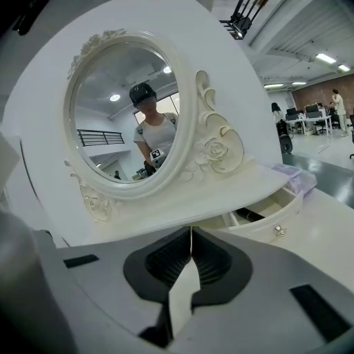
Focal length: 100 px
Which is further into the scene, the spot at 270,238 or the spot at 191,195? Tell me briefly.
The spot at 191,195 is the more distant one.
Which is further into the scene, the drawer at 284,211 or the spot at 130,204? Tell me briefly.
The spot at 130,204 is the more distant one.
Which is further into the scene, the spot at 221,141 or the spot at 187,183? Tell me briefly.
The spot at 187,183 is the more distant one.
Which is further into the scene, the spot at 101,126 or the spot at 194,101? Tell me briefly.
The spot at 101,126 is the more distant one.
